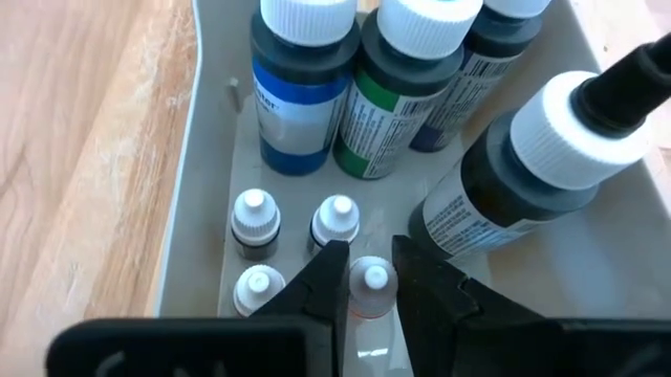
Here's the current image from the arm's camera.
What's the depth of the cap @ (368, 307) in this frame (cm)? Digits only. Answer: 9.2
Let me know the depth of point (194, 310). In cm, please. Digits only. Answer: 11.2
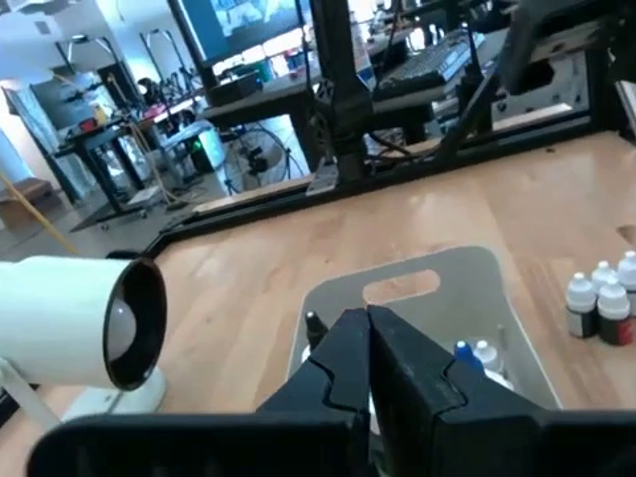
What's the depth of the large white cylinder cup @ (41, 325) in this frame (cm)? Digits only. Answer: 31.0
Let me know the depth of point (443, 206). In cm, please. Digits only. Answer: 55.4
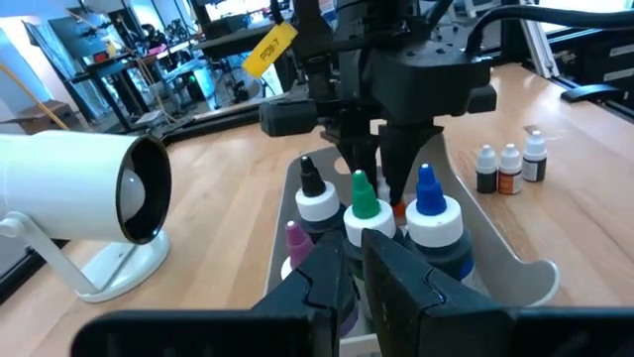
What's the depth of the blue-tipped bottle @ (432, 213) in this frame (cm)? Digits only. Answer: 17.0
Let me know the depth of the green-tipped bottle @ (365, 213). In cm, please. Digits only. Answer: 17.6
